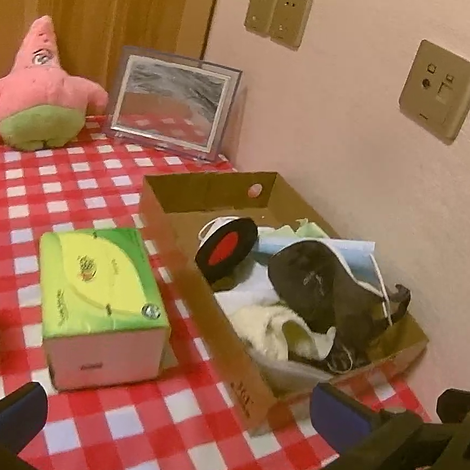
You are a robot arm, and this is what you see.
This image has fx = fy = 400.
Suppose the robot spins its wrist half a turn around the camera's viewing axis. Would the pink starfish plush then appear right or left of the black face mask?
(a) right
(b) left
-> a
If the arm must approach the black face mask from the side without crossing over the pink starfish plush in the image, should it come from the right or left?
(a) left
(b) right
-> b
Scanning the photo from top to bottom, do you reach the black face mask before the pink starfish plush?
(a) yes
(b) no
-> b
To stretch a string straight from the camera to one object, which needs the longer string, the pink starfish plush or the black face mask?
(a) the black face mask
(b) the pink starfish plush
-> b
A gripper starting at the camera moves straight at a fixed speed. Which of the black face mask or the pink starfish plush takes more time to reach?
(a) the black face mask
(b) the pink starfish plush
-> b
